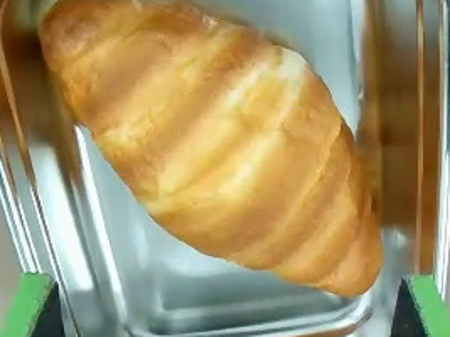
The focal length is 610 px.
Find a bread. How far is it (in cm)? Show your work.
Pixel: (218, 142)
Endpoints: (140, 202), (310, 67)
Size in the image = √((310 − 140)² + (202 − 67)²) = 217 px
True size ≈ 6.6 cm
Distance = focal length × true size / size in the image = 610 × 6.6 / 217 = 18.6 cm
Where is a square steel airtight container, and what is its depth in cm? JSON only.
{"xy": [428, 37], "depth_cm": 16.2}
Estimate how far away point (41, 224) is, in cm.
18.0
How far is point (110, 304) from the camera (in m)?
0.234
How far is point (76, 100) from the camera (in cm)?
17.9
